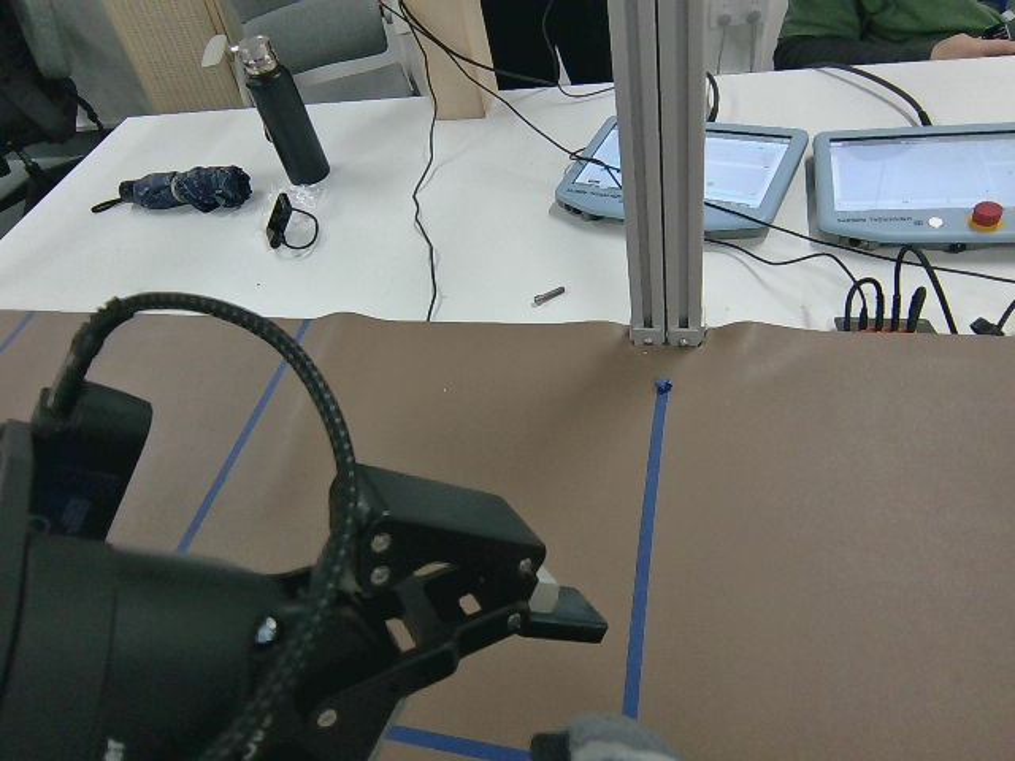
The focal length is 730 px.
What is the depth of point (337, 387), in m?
0.75
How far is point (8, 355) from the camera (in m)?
0.89
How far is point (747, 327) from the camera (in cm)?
69.3
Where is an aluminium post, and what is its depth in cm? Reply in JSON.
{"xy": [665, 175], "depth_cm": 55.5}
